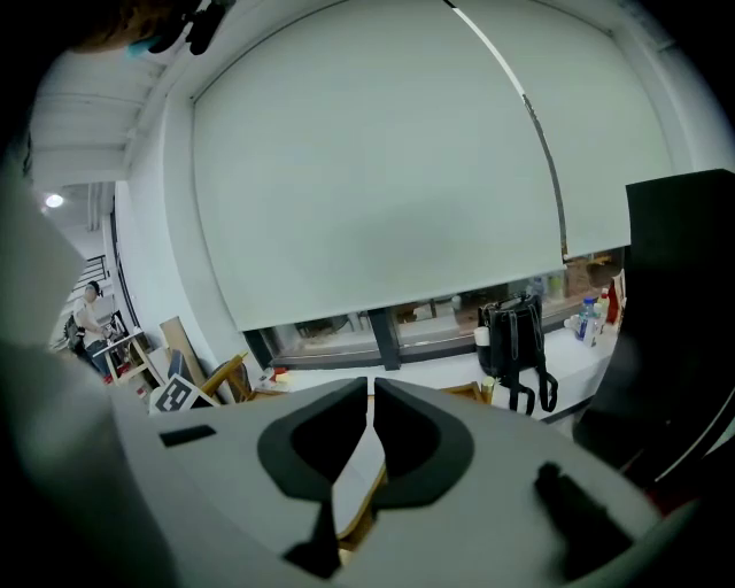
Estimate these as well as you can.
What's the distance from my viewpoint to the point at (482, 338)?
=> About 615 mm.
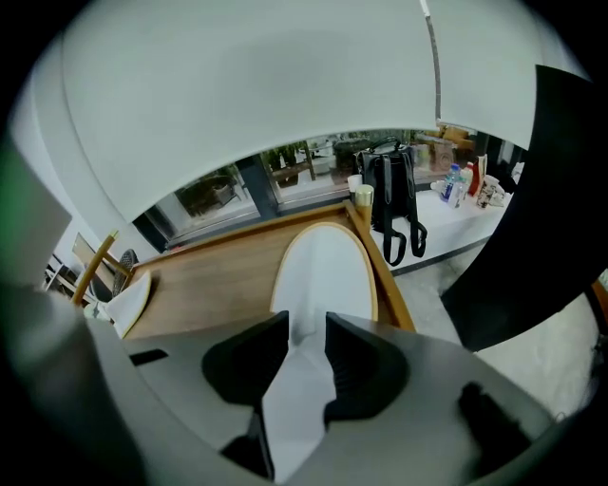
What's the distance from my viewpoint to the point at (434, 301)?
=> About 610 mm.
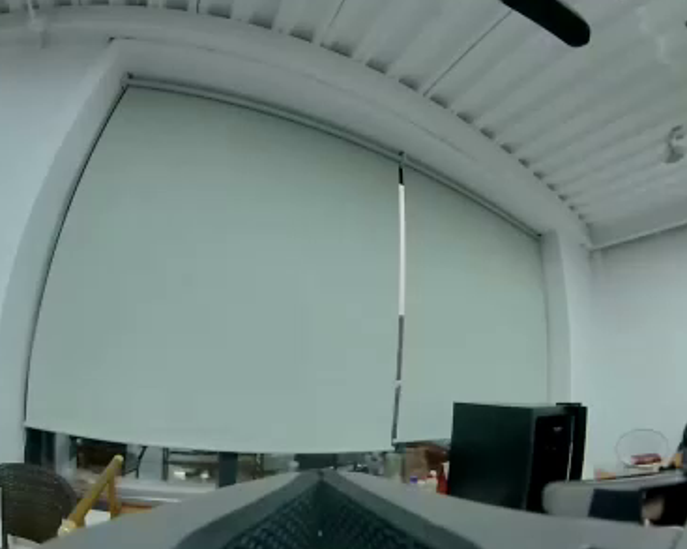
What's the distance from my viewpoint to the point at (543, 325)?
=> About 2421 mm.
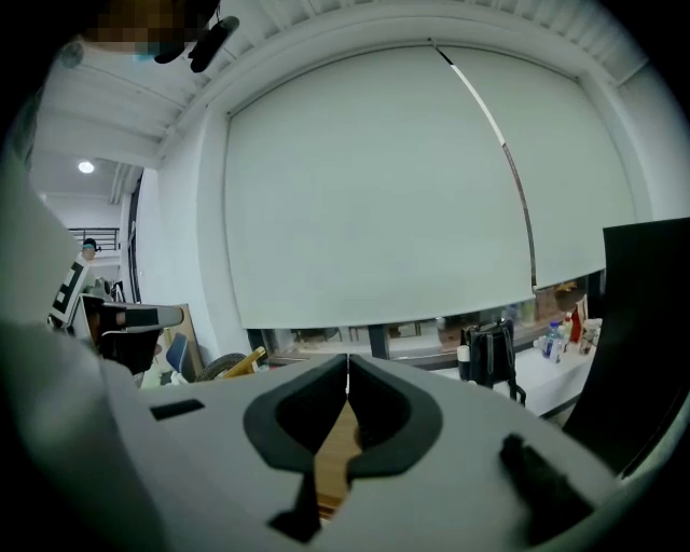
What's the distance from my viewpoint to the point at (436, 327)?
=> About 1064 mm.
